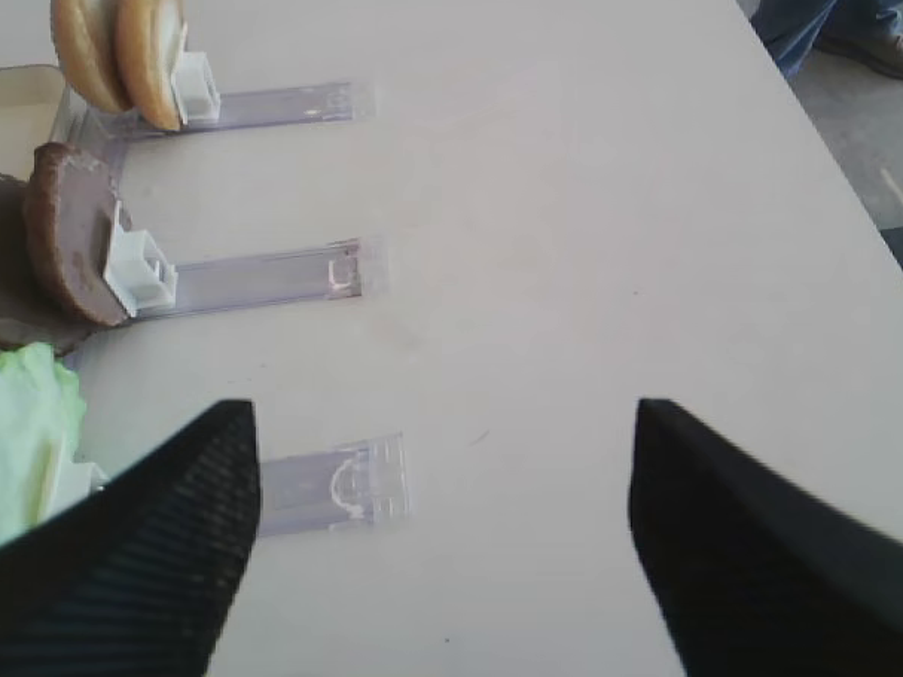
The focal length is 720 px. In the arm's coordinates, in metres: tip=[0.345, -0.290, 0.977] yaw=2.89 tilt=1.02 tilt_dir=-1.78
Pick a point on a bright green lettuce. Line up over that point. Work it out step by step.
Bright green lettuce: at (23, 400)
Spot straight below the gripper: (473, 672)
Gap right in the picture ≈ -0.161 m
Gap up in the picture ≈ 0.077 m
Picture right, in the arm's axes = (cos(yaw), sin(yaw)) = (cos(2.89), sin(2.89)) = (-0.969, 0.249)
Picture up, in the arm's axes = (-sin(yaw), cos(yaw)) = (-0.249, -0.969)
Move = gap right × picture right + gap up × picture up = -0.161 × (-0.969, 0.249) + 0.077 × (-0.249, -0.969) = (0.137, -0.115) m
Goal = tip + move = (0.345, -0.290) + (0.137, -0.115) = (0.482, -0.405) m
Length of the move = √(0.137² + (-0.115)²) = 0.179 m
Lined up already (within 0.02 m)? 0.179 ≥ 0.02, so no
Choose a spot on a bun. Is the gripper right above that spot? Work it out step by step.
Bun: at (152, 11)
Spot straight below the gripper: (473, 672)
Gap right in the picture ≈ -0.172 m
Gap up in the picture ≈ 0.328 m
Picture right, in the arm's axes = (cos(yaw), sin(yaw)) = (cos(2.89), sin(2.89)) = (-0.969, 0.249)
Picture up, in the arm's axes = (-sin(yaw), cos(yaw)) = (-0.249, -0.969)
Move = gap right × picture right + gap up × picture up = -0.172 × (-0.969, 0.249) + 0.328 × (-0.249, -0.969) = (0.085, -0.361) m
Goal = tip + move = (0.345, -0.290) + (0.085, -0.361) = (0.430, -0.651) m
Length of the move = √(0.085² + (-0.361)²) = 0.371 m
Lined up (within 0.02 m)? 0.371 ≥ 0.02, so no
